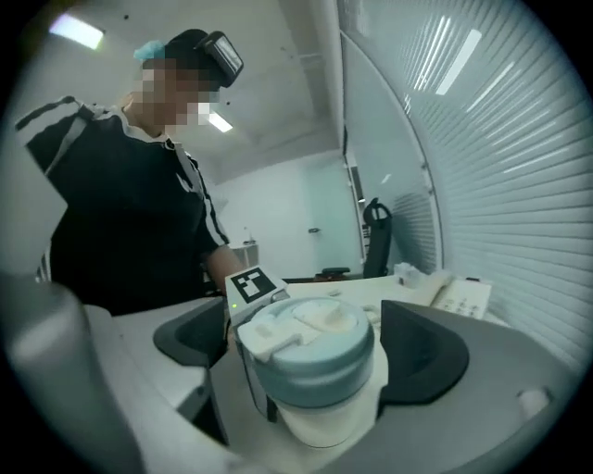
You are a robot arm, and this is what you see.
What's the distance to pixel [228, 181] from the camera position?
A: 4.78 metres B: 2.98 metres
B: 2.98 metres
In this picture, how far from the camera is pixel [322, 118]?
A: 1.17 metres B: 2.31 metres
B: 2.31 metres
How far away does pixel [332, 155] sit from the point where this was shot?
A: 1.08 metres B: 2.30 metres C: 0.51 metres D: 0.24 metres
B: 2.30 metres
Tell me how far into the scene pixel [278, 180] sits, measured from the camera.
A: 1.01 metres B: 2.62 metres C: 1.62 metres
B: 2.62 metres
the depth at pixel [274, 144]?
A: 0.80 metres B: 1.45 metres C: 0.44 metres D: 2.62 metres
D: 2.62 metres
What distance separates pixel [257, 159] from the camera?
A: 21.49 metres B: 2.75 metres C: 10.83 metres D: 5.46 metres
B: 2.75 metres
